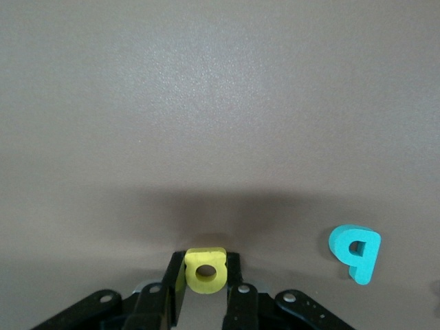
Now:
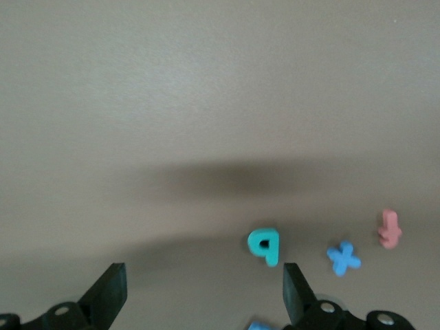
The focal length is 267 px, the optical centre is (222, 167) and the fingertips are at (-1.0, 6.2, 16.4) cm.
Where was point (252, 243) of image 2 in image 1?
[339, 243]
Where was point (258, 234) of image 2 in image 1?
[351, 231]
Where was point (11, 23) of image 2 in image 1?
out of view
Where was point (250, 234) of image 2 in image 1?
[336, 228]
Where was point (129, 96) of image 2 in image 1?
out of view
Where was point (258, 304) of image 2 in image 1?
out of view
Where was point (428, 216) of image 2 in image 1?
out of view
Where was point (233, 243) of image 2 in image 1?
[304, 236]
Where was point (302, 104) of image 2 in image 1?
out of view
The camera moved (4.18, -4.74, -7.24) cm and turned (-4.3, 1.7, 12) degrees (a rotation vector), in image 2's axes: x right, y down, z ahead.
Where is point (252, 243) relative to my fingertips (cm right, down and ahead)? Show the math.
In image 1: (339, 243)
Lens distortion: small
Without the rotation = (339, 243) rotated by (4.3, -1.7, -12) degrees = (339, 197)
Parallax in x = 339 − 252 = 87 px
Pixels from centre = 339 − 222 = 117 px
Depth = (focal length × move right − pixels from centre × move ahead) ÷ parallax = (267 × 4.18 − 117 × (-7.24)) ÷ 87 = (1116.06 − (-847.08)) ÷ 87 = 1963.14 ÷ 87 = 22.6 cm
Right of the camera = (x − centre x) × depth ÷ focal length = (252 − 222) × 22.6 ÷ 267 = 2.5 cm
Down from the camera = (y − centre y) × depth ÷ focal length = (243 − 167) × 22.6 ÷ 267 = 6.4 cm
From the fingertips = (right, down, depth) − fingertips = (2.5, 6.4, 22.6) − (-1.0, 6.2, 16.4) = (3.5, 0.2, 6.2) cm
Between the fingers? no
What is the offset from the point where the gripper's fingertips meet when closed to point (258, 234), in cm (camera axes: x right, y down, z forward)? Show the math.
In image 1: (351, 231)
Lens distortion: small
Without the rotation = (351, 231) rotated by (4.3, -1.7, -12) degrees = (348, 183)
Parallax in x = 348 − 258 = 90 px
Pixels from centre = 348 − 222 = 126 px
Depth = (focal length × move right − pixels from centre × move ahead) ÷ parallax = (267 × 4.18 − 126 × (-7.24)) ÷ 90 = (1116.06 − (-912.24)) ÷ 90 = 2028.3 ÷ 90 = 22.5 cm
Right of the camera = (x − centre x) × depth ÷ focal length = (258 − 222) × 22.5 ÷ 267 = 3.0 cm
Down from the camera = (y − centre y) × depth ÷ focal length = (234 − 167) × 22.5 ÷ 267 = 5.6 cm
From the fingertips = (right, down, depth) − fingertips = (3.0, 5.6, 22.5) − (-1.0, 6.2, 16.4) = (4.0, -0.6, 6.1) cm
Between the fingers? no
